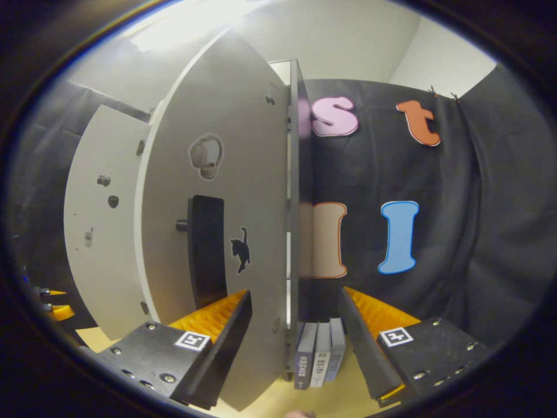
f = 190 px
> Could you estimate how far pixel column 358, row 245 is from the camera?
I'd say 620 mm.
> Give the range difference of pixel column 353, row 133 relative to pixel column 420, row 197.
Close to 89 mm.
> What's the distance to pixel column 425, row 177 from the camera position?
Looks like 554 mm.
